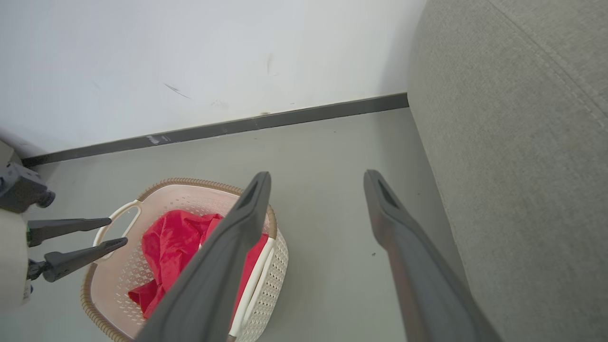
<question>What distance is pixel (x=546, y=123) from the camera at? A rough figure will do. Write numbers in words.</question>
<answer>fifteen centimetres</answer>
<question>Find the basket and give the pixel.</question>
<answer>(x=190, y=182)</answer>
